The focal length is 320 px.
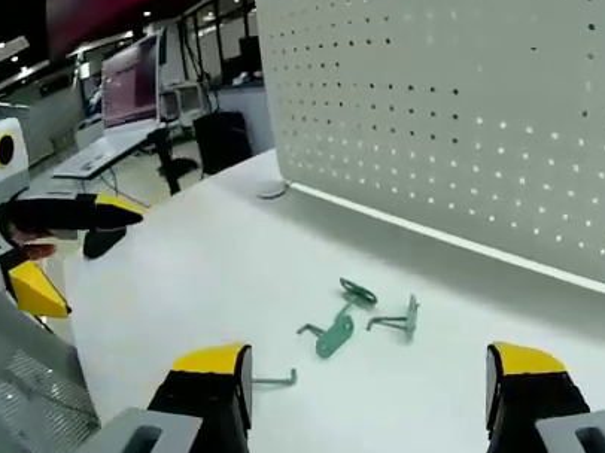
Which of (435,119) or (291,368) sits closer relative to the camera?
(291,368)

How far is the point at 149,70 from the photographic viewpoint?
2.194ft

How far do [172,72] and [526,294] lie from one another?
6468 mm

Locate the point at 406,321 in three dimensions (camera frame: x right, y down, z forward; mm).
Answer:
(88, 85, 258)

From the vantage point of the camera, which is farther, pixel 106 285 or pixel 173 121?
pixel 173 121

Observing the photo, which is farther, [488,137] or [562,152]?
[488,137]

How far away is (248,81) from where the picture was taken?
2.609 metres

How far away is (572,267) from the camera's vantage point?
233mm

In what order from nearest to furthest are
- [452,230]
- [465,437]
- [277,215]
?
[465,437] → [452,230] → [277,215]

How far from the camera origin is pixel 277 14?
0.377 meters

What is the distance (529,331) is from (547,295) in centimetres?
5.4

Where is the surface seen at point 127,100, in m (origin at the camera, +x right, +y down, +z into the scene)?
(-0.517, -0.333, 0.745)

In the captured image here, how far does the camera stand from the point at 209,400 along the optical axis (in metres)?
0.078

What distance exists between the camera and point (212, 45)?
4925 mm

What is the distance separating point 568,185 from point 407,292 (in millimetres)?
190

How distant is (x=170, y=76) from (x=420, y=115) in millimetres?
6290

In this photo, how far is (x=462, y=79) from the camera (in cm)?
24.2

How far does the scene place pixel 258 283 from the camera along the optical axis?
1.153 ft

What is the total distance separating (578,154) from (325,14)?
322 mm

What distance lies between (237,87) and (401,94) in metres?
2.542

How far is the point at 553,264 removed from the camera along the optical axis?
25.1 cm

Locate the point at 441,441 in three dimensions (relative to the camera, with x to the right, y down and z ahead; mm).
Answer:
(85, 153, 165)

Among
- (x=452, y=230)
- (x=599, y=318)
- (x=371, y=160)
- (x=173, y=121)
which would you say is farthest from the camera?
(x=173, y=121)
